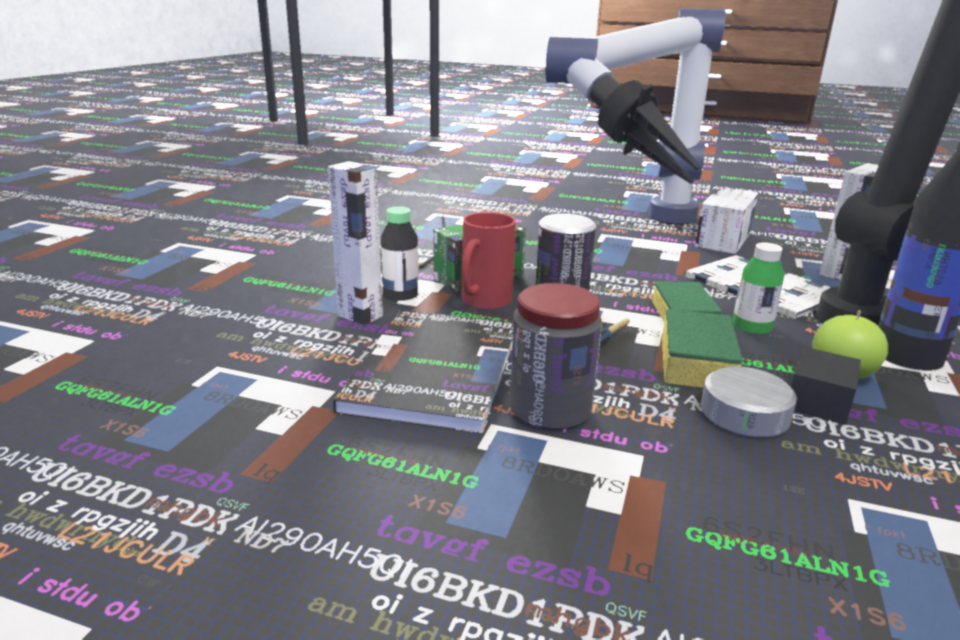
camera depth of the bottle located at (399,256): 90.7 cm
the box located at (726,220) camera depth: 112.7 cm
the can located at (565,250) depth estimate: 88.8 cm
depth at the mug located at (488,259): 89.2 cm
